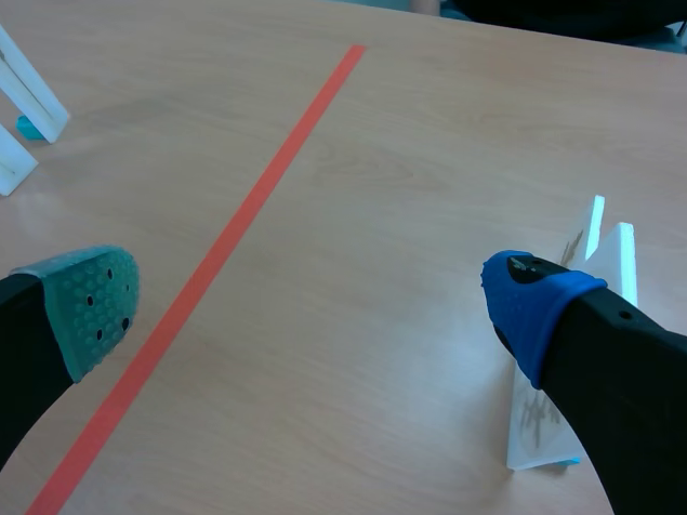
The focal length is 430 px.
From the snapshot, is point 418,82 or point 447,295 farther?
point 418,82

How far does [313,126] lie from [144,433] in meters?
0.34

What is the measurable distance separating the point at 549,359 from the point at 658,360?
0.097 feet

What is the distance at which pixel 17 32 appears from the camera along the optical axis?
2.012 feet

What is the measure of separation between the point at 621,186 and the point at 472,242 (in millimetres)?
163

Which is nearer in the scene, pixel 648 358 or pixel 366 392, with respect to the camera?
pixel 648 358

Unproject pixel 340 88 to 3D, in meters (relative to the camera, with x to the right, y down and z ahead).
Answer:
(-0.004, -0.201, 0.501)

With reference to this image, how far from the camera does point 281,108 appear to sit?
48.6 cm

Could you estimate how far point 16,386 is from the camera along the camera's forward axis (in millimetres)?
76

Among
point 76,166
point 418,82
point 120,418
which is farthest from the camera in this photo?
point 418,82

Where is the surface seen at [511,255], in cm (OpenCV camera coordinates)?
(4.1, 0.0, 10.3)

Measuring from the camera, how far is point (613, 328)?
0.231ft

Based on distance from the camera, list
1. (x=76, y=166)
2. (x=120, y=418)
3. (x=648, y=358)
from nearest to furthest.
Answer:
1. (x=648, y=358)
2. (x=120, y=418)
3. (x=76, y=166)

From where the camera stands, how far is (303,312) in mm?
345

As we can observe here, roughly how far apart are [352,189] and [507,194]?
0.489ft

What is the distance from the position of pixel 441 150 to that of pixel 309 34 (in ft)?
0.91

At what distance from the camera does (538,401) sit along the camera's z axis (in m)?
0.24

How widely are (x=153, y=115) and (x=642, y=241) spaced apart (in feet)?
1.71

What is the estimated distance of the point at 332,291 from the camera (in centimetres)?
35.4

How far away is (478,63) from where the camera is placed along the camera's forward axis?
1.680 feet

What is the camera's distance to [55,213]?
0.42 metres

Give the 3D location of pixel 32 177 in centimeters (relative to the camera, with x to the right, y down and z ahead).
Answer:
(-32.8, -8.4, 44.6)

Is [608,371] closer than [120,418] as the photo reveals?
Yes
